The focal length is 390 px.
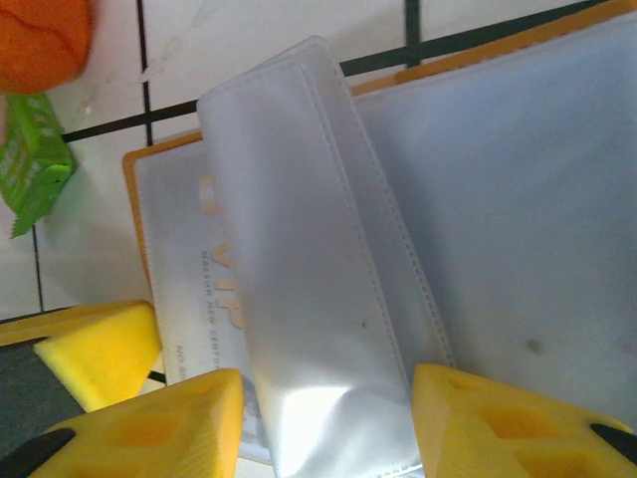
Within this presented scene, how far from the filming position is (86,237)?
0.174 meters

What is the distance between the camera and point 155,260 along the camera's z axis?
12.8 centimetres

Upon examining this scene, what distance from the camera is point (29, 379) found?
0.344 ft

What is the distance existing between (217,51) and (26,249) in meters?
0.161

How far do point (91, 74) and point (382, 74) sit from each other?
0.129 meters

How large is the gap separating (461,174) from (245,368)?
0.256ft

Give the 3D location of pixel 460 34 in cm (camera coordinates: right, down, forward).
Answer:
(3.1, -4.6, 8.6)

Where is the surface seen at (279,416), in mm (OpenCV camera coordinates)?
(-10, 43, 96)

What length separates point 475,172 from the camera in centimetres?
7.9

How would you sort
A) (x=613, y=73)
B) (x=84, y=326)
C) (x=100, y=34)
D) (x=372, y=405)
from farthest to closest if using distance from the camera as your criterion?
(x=100, y=34)
(x=84, y=326)
(x=372, y=405)
(x=613, y=73)

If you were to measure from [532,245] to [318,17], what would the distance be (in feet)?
0.257

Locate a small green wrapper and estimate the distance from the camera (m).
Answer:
(35,169), 0.160 m

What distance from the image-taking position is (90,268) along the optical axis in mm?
175

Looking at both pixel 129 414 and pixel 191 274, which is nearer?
pixel 129 414

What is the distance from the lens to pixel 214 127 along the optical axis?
0.091 metres

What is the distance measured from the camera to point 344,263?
0.086 m

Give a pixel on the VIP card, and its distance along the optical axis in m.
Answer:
[199,288], 0.119 m

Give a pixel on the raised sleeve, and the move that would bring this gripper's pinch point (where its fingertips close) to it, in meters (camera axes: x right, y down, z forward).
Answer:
(318, 278), offset (-0.002, -0.027, -0.005)

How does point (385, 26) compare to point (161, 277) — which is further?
point (161, 277)

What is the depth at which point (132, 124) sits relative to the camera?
14.9 cm
